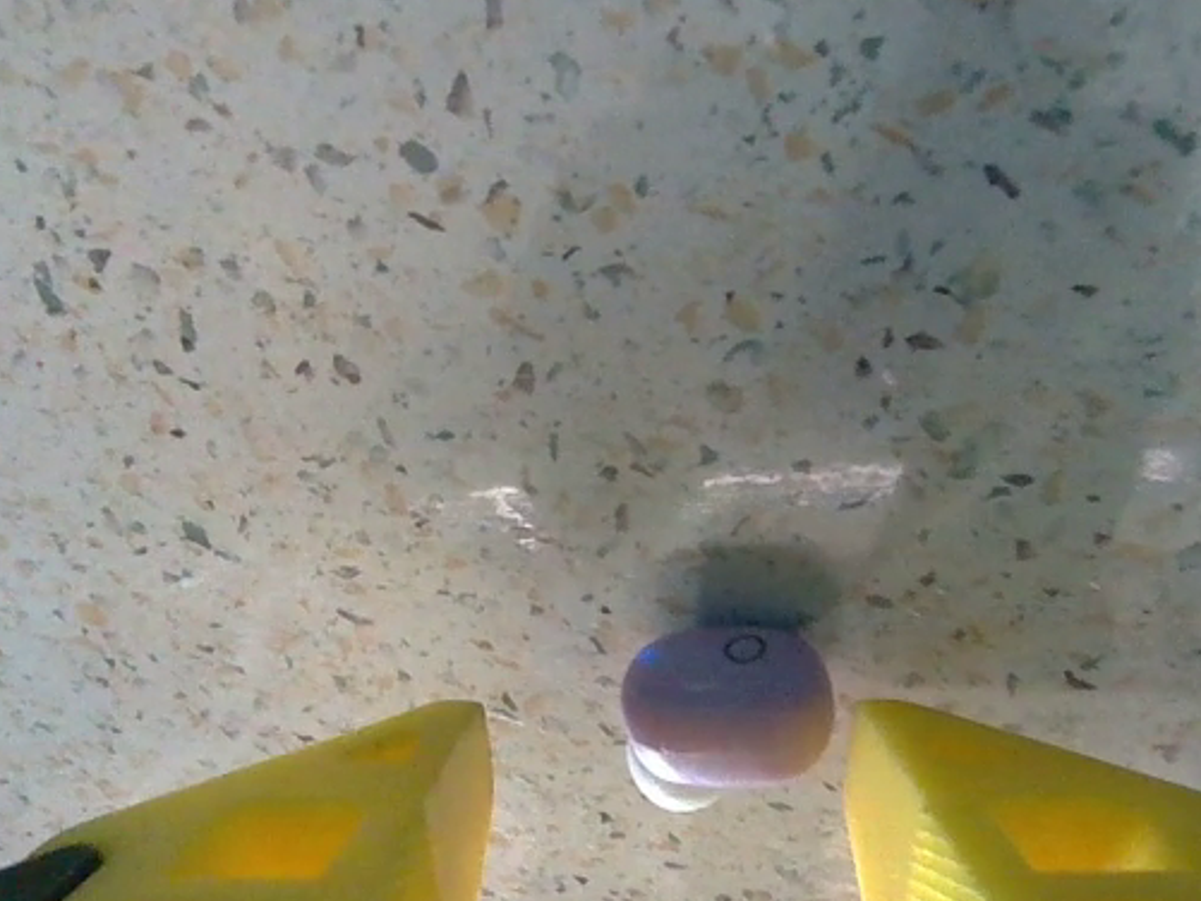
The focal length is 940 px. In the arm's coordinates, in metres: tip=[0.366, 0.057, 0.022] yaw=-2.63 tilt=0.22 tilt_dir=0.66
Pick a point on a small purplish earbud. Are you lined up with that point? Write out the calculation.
Small purplish earbud: pixel (729, 710)
Spot straight below the gripper: (667, 748)
Offset right in the image ≈ 0.006 m
Offset up in the image ≈ 0.007 m
Image right, in the arm's axes = (cos(yaw), sin(yaw)) = (cos(-2.63), sin(-2.63)) = (-0.872, -0.490)
Image up, in the arm's axes = (-sin(yaw), cos(yaw)) = (0.490, -0.872)
Move = offset right × image right + offset up × image up = 0.006 × (-0.872, -0.490) + 0.007 × (0.490, -0.872) = (-0.002, -0.009) m
Target = tip + move = (0.366, 0.057) + (-0.002, -0.009) = (0.364, 0.048) m
Distance to move = √((-0.002)² + (-0.009)²) = 0.009 m
Lined up (within 0.02 m)? 0.009 < 0.02, so yes
